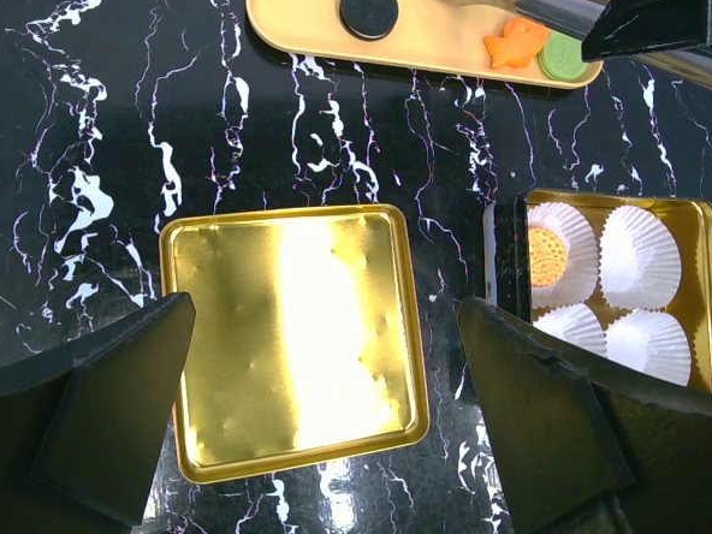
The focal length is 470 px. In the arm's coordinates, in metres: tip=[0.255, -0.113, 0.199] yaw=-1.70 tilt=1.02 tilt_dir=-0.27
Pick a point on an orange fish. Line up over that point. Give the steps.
Orange fish: pixel (524, 37)
Going straight down, the gripper lands at: (270, 312)
Gap right in the picture ~ 0.201 m
Gap up in the picture ~ 0.226 m
Picture right, in the arm's axes = (cos(yaw), sin(yaw)) = (cos(-1.70), sin(-1.70)) = (-0.129, -0.992)
Picture up, in the arm's axes = (-sin(yaw), cos(yaw)) = (0.992, -0.129)
Move = gap right * picture right + gap up * picture up = 0.201 * (-0.129, -0.992) + 0.226 * (0.992, -0.129) = (0.198, -0.229) m
New position = tip + move = (0.255, -0.113) + (0.198, -0.229) = (0.453, -0.342) m
Length of the move = sqrt(0.198**2 + (-0.229)**2) = 0.303 m
Lined up before the move (within 0.02 m)? 0.303 >= 0.02, so no
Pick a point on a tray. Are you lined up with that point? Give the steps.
Tray: pixel (304, 371)
Going straight down, the gripper lands at: (270, 312)
Gap right in the picture ~ 0.026 m
Gap up in the picture ~ -0.041 m
Picture right, in the arm's axes = (cos(yaw), sin(yaw)) = (cos(-1.70), sin(-1.70)) = (-0.129, -0.992)
Picture up, in the arm's axes = (-sin(yaw), cos(yaw)) = (0.992, -0.129)
Move = gap right * picture right + gap up * picture up = 0.026 * (-0.129, -0.992) + (-0.041) * (0.992, -0.129) = (-0.044, -0.021) m
New position = tip + move = (0.255, -0.113) + (-0.044, -0.021) = (0.211, -0.134) m
Length of the move = sqrt((-0.044)**2 + (-0.021)**2) = 0.049 m
Lined up (within 0.02 m)? 0.049 >= 0.02, so no
